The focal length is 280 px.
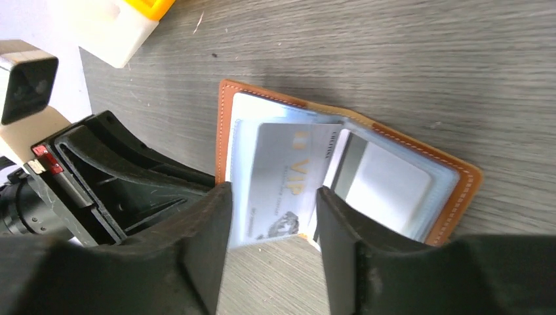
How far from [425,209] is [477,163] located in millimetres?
32

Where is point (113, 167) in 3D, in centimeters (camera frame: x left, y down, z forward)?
(11.2, 0.6, 19.0)

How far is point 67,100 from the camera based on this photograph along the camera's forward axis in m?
0.591

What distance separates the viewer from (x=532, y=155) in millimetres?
116

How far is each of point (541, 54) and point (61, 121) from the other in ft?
0.933

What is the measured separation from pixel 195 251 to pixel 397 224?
0.105m

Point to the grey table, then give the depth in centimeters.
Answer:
(393,53), 14.5 centimeters

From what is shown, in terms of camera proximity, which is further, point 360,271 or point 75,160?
point 75,160

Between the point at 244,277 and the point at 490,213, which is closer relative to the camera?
the point at 490,213

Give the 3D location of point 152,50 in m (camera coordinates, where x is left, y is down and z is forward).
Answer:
(0.148, -0.125, 0.327)

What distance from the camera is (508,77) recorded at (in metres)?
0.116

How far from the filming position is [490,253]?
0.033 meters

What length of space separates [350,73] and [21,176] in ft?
0.813

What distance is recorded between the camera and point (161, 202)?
213 millimetres

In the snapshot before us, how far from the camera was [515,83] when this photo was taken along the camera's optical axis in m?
0.114

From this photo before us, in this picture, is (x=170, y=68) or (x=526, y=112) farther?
(x=170, y=68)

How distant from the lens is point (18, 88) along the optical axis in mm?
172

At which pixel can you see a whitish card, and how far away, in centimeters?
(282, 165), 15.7 centimeters

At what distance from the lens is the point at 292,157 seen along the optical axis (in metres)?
0.157
